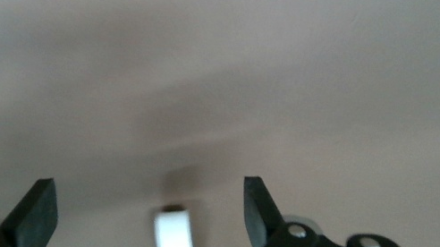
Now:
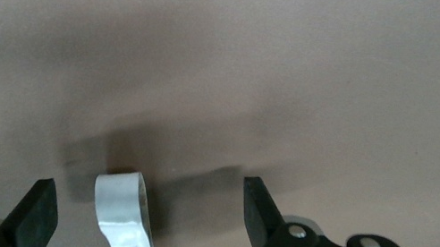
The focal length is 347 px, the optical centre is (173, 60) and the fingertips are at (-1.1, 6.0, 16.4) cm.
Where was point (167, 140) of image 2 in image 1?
[205, 179]
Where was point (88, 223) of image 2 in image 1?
out of view
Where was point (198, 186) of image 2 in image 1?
[229, 216]
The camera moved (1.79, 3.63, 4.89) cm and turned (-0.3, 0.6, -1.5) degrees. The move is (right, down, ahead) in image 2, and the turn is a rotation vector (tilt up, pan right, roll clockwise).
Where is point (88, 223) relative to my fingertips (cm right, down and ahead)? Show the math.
Match in image 1: out of view, so can't triangulate
Depth by eye ~ 15.9 cm
Right of the camera = (x - centre x) * depth / focal length = (88 - 173) * 15.9 / 347 = -3.9 cm
Down from the camera = (y - centre y) * depth / focal length = (223 - 60) * 15.9 / 347 = 7.5 cm
From the fingertips = (right, down, depth) - fingertips = (-3.9, 7.5, 15.9) - (-1.1, 6.0, 16.4) = (-2.8, 1.5, -0.5) cm
Between the fingers? maybe
